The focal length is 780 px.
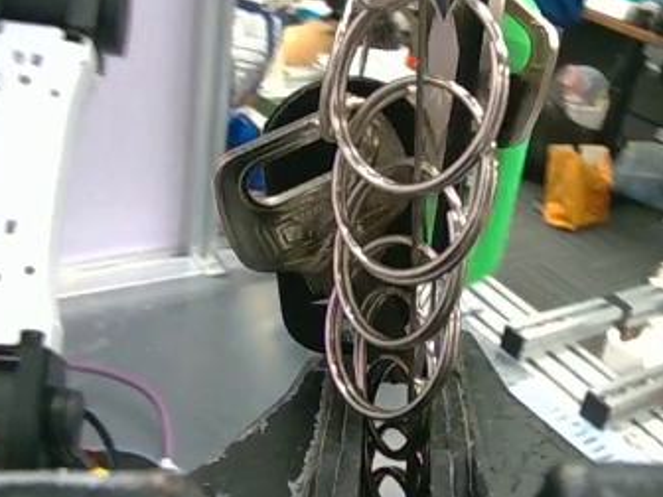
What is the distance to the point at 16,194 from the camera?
0.45 metres

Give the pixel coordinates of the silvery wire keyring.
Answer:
[415, 129]

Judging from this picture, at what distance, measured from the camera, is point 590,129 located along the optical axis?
3318mm

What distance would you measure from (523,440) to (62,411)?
402 mm

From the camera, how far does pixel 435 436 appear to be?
0.09 m

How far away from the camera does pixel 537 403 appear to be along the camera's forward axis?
27.32 inches

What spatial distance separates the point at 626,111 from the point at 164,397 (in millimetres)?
3189

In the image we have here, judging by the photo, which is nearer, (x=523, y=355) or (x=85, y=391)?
(x=85, y=391)

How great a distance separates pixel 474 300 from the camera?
843 mm

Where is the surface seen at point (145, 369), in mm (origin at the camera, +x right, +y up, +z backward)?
(-156, -102, -673)

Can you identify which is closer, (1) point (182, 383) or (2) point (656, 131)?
(1) point (182, 383)

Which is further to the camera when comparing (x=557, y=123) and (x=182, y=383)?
(x=557, y=123)

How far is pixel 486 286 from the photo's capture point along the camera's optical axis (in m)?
0.88

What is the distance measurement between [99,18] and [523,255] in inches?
96.63

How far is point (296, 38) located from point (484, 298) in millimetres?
781

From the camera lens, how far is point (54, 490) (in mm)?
36

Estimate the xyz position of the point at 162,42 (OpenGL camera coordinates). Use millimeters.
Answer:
(-155, 191, -739)

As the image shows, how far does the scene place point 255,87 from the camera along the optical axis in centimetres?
86.3
